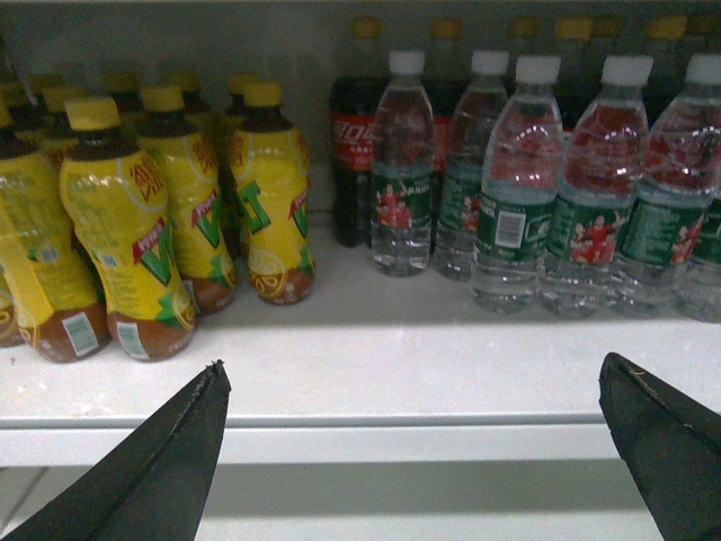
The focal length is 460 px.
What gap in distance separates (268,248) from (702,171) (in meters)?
0.364

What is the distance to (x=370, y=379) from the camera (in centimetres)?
36.3

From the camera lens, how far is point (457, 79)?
1.548 feet

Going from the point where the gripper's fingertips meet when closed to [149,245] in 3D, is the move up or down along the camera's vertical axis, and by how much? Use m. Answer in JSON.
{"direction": "up", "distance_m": 0.051}

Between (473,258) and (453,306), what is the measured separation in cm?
5.2

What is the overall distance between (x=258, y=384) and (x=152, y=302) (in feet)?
0.338

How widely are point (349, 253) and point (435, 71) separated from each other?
221 millimetres

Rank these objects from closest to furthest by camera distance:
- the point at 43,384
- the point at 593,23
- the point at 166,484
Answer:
1. the point at 166,484
2. the point at 43,384
3. the point at 593,23

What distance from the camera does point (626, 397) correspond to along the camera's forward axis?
0.091 metres

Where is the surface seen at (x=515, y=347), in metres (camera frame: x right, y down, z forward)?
(0.127, 0.056, 0.397)

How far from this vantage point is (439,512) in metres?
0.530

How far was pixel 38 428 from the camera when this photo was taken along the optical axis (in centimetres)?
32.9

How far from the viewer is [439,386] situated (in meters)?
0.357

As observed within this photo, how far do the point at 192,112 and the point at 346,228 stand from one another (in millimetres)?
204

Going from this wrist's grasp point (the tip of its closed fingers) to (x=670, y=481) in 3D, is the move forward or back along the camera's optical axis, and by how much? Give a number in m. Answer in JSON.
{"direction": "back", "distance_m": 0.019}

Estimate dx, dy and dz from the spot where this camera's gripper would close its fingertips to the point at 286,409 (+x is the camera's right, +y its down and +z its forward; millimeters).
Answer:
(-71, 71, 235)

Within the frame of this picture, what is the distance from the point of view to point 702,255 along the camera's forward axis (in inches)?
15.75

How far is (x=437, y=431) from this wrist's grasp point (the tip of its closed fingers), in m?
0.244

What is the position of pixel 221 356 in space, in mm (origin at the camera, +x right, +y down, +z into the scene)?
(-127, 62, 384)

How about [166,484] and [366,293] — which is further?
[366,293]

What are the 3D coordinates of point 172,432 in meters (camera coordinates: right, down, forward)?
(-0.033, 0.025, 0.076)

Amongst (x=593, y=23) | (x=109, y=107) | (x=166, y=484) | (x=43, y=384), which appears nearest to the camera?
(x=166, y=484)

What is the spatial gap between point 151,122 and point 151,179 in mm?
72

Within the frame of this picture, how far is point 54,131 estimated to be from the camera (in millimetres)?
348

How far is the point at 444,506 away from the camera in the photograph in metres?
0.535

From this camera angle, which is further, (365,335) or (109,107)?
(365,335)

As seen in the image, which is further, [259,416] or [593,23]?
[593,23]
